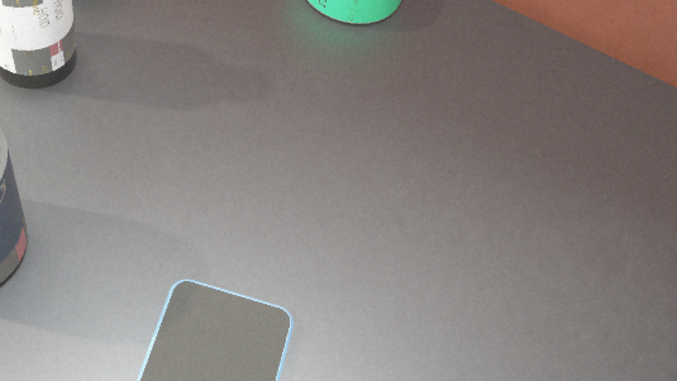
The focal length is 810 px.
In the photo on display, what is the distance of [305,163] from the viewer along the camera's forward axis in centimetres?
56.1

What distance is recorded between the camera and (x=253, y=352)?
47.1 cm

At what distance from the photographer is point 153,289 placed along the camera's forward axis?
488 millimetres

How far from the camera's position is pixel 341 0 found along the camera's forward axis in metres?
0.619
